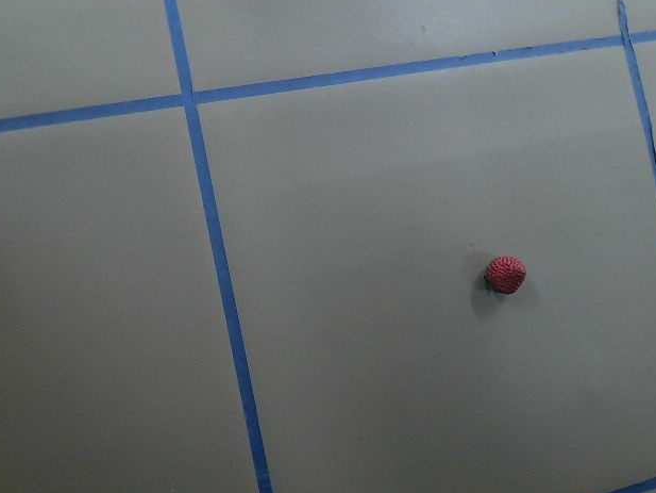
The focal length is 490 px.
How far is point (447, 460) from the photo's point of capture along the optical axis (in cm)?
39.9

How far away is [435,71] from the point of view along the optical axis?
42.3cm

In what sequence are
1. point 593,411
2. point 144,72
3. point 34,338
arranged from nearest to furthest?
point 34,338
point 144,72
point 593,411

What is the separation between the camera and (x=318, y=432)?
38.5cm

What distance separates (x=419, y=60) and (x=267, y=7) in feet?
0.437

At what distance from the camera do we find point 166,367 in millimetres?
372

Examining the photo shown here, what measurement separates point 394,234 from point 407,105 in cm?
11.0

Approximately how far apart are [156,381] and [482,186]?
305 millimetres

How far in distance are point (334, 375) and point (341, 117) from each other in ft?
0.684

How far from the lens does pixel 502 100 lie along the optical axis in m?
0.431

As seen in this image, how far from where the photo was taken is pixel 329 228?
399 mm

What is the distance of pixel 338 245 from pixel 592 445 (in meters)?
0.277

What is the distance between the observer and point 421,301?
40.6 cm

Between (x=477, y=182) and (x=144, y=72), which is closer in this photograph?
(x=144, y=72)

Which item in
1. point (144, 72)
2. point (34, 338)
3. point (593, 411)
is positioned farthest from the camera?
point (593, 411)

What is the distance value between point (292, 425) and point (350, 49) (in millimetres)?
307

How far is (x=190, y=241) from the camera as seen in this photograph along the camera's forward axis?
0.382 metres

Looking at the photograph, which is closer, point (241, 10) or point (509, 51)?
point (241, 10)

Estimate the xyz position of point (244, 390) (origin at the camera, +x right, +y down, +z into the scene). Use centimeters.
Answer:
(-6.4, 11.0, 38.0)

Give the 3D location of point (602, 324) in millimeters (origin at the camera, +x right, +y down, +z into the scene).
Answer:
(239, 68, 429)

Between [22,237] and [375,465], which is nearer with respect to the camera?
[22,237]

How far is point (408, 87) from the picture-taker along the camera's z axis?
0.418 meters

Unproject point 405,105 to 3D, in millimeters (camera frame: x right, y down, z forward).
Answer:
(65, -118, 416)
